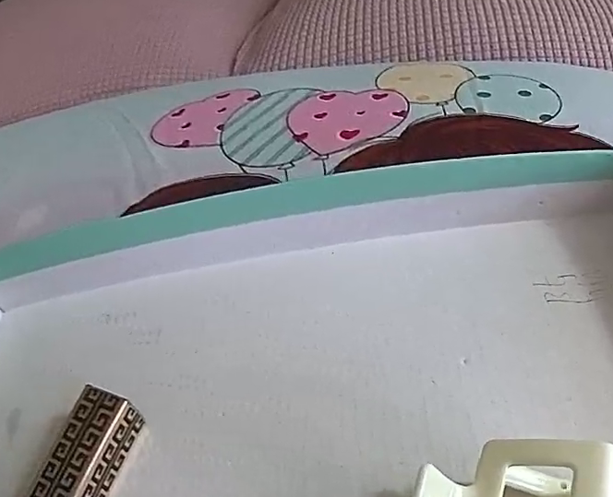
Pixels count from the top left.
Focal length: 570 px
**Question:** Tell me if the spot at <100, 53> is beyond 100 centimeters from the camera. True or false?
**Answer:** False

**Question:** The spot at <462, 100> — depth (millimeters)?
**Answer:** 286 millimeters

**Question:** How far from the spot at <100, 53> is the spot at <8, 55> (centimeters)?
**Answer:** 14.9 centimeters

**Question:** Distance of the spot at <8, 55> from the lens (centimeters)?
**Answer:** 52.9 centimeters

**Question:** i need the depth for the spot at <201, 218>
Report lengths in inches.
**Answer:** 8.3 inches

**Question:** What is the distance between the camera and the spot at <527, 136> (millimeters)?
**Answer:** 254 millimeters

